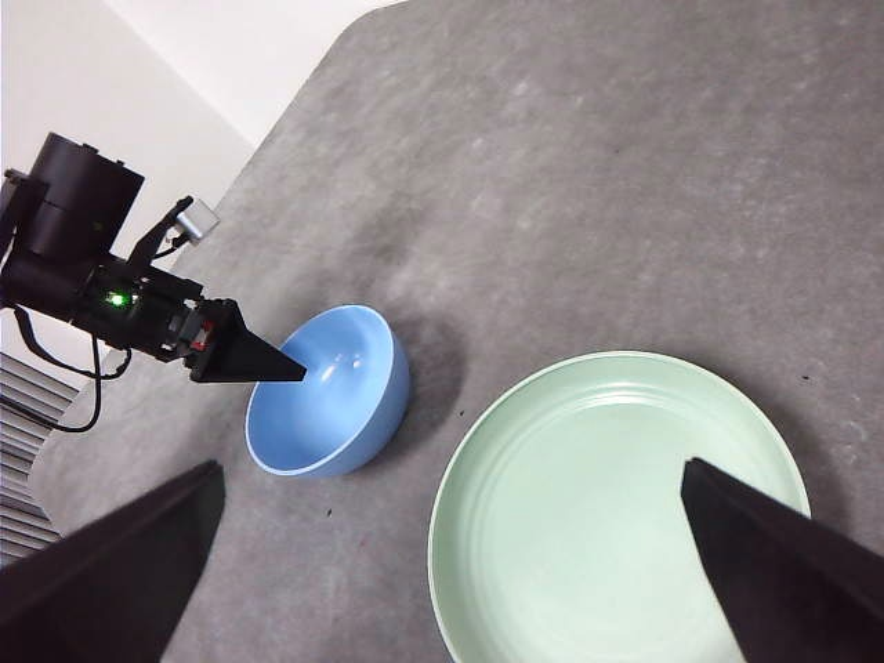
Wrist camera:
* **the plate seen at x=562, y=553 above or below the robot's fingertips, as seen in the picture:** below
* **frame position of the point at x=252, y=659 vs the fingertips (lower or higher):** lower
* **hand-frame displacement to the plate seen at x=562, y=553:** right 59 mm, then down 166 mm, then forward 170 mm
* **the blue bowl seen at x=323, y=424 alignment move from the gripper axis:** left 101 mm, then down 172 mm
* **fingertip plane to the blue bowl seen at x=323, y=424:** 320 mm
